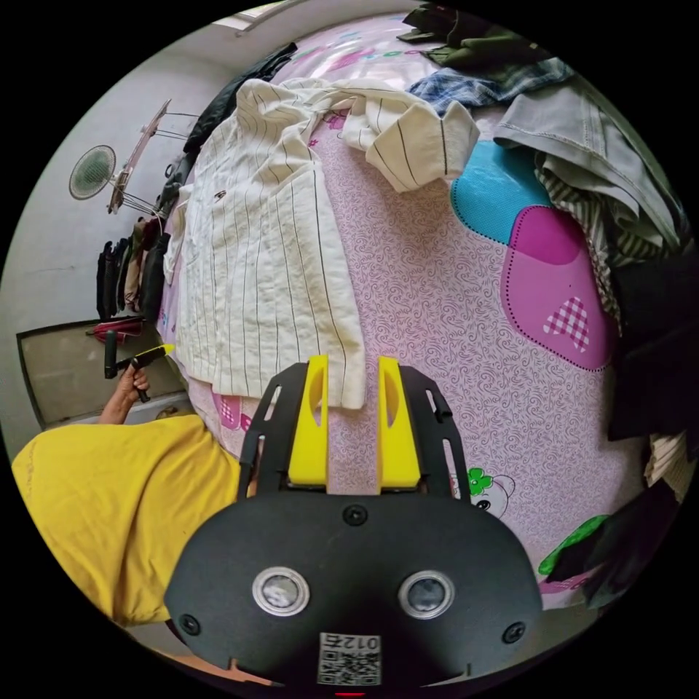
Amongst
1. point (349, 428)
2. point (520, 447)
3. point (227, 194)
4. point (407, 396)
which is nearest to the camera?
point (407, 396)

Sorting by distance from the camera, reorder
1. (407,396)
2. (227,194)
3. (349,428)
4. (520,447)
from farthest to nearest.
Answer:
(227,194), (349,428), (520,447), (407,396)

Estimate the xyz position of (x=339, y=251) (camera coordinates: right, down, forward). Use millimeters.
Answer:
(-11, -96, 172)

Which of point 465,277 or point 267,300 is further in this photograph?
point 267,300

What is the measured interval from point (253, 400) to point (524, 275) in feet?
1.048

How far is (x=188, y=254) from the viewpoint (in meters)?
0.342

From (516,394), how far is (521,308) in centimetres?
6.2

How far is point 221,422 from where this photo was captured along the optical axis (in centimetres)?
29.8

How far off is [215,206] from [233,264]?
191 millimetres

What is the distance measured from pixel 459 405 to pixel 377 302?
105mm

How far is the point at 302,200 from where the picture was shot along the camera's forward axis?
186 millimetres

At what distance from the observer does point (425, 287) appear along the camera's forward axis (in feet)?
0.474

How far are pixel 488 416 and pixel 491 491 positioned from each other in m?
0.074

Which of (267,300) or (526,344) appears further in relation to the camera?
(267,300)

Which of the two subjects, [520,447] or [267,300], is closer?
[520,447]

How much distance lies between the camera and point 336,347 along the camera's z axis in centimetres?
18.3

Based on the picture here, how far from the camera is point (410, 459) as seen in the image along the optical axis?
64 mm

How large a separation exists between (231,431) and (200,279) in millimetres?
273

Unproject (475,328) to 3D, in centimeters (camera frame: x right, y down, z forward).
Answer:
(8.9, -2.0, 13.1)

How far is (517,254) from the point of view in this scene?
4.23 inches

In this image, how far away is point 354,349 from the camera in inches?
6.89

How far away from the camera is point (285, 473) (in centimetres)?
6.0

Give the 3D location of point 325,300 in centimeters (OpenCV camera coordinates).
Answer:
(-2.4, -5.1, 18.0)
